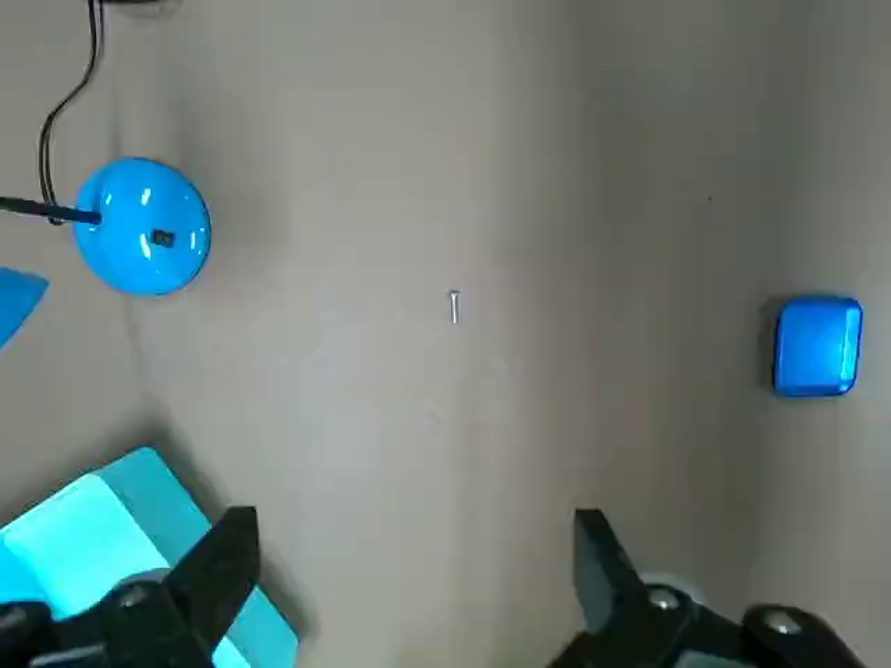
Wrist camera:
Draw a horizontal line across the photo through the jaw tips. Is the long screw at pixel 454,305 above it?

Yes.

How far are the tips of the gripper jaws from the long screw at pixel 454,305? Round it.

Approximately 17 in.

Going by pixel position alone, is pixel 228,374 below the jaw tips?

No.

